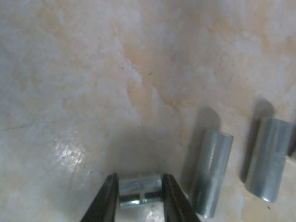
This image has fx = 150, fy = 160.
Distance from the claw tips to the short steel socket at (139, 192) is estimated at 0.009 m.
